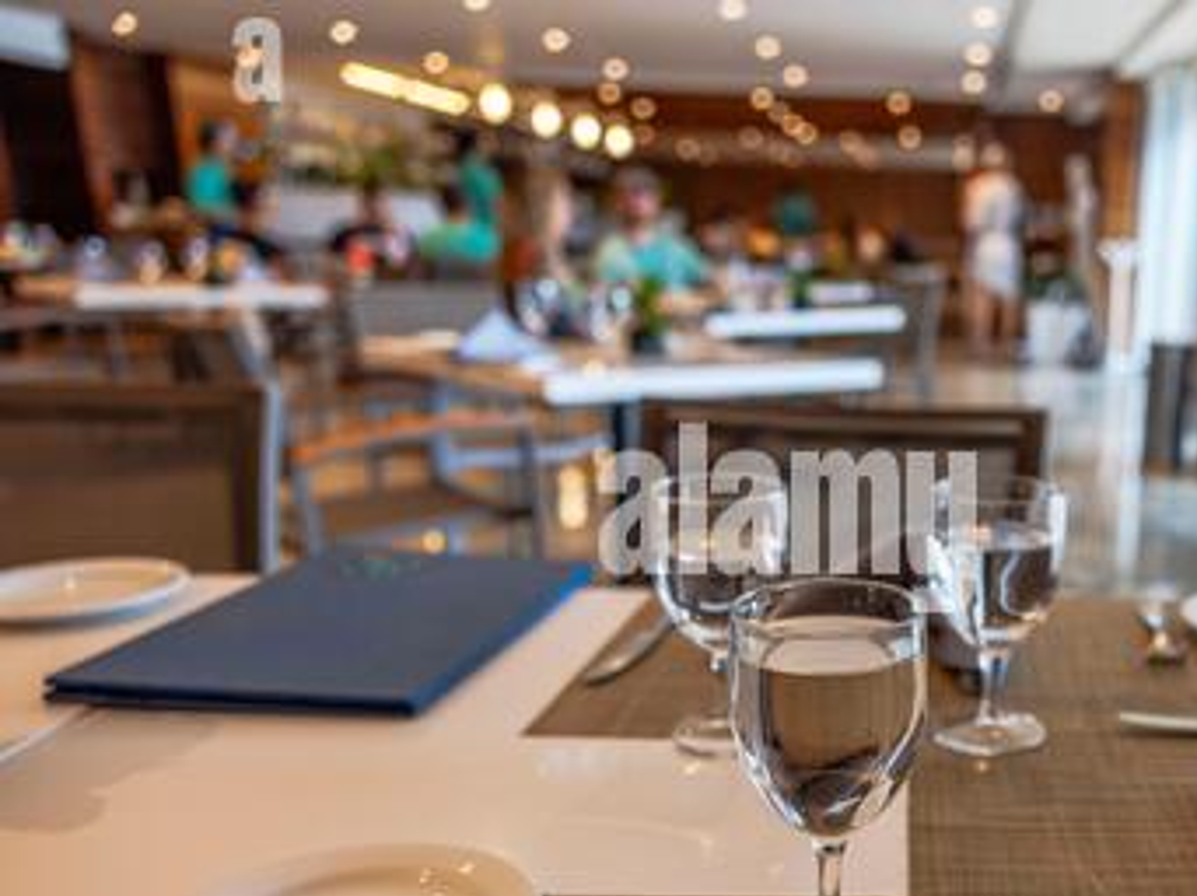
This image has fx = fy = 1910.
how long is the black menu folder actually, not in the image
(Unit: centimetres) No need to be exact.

33 centimeters.

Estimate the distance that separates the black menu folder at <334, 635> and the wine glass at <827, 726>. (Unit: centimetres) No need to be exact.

50 centimeters.

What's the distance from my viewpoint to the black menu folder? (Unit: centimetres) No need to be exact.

116 centimeters.

